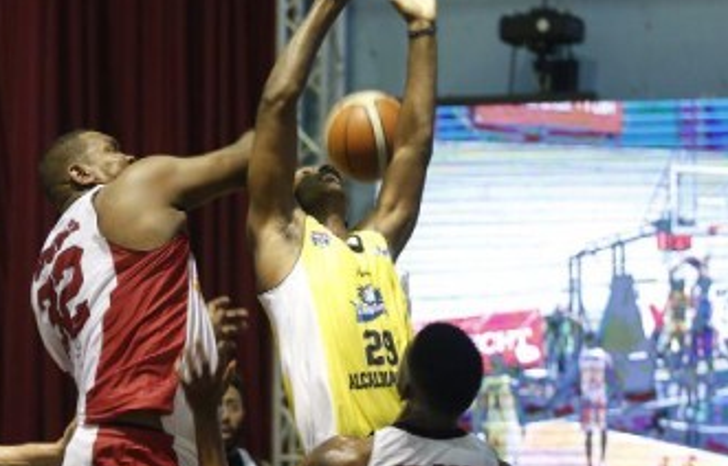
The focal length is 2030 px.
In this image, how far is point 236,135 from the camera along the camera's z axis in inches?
509

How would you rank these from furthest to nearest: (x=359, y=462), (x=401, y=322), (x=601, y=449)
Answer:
(x=601, y=449) → (x=401, y=322) → (x=359, y=462)

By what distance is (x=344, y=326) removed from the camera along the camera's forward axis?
608 cm

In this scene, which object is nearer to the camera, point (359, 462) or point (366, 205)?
point (359, 462)

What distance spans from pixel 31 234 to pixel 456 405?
8504 millimetres

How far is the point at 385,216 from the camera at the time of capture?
650 centimetres

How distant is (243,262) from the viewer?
42.3 feet

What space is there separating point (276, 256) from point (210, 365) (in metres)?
1.42

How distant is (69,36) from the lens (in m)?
13.3

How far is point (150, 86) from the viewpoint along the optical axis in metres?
13.1

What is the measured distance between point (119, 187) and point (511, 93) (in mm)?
7463

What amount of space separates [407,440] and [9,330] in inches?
339

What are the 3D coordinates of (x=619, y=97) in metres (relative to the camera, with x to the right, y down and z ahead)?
(1.63, -0.86, 12.96)

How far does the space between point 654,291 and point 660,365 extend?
437 millimetres

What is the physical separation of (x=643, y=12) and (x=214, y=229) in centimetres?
308

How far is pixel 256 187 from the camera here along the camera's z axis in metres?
5.79

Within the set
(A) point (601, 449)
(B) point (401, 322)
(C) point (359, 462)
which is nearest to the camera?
(C) point (359, 462)

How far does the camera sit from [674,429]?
1175cm

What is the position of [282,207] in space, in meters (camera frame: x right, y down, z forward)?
(-0.24, -0.07, 5.94)

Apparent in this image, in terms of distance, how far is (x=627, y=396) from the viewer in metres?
11.8

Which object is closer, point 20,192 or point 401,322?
point 401,322

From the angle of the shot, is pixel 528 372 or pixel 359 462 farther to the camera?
pixel 528 372

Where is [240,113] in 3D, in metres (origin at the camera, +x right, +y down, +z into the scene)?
(-0.79, -0.76, 12.96)
